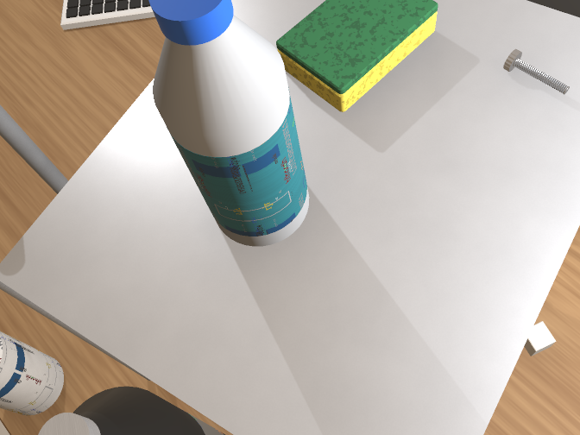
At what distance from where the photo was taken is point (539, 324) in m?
0.610

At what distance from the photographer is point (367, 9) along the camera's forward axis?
40.9 cm

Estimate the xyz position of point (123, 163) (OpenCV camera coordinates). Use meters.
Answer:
(-0.111, -0.036, 0.409)

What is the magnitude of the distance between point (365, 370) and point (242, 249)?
0.338 feet

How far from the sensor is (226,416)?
32.8 cm

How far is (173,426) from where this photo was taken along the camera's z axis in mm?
400

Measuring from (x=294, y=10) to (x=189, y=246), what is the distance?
198 mm

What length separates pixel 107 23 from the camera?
2.944 ft

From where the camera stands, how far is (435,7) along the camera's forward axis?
40.4 cm

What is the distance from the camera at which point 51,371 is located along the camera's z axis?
25.12 inches

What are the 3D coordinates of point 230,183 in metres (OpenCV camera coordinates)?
(-0.030, -0.017, 0.300)

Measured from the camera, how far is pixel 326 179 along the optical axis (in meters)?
0.385

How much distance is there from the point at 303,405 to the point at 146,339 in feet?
0.324

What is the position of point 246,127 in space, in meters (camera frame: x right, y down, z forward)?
(-0.019, -0.039, 0.263)

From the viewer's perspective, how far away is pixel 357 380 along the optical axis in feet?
1.076
